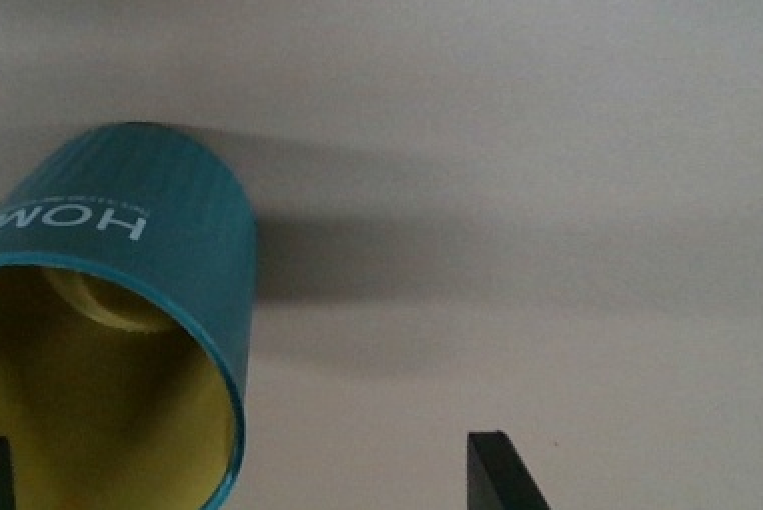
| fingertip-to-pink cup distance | Pink cup not visible |
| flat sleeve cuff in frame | False |
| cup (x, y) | column 120, row 261 |
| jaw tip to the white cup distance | No white cup visible |
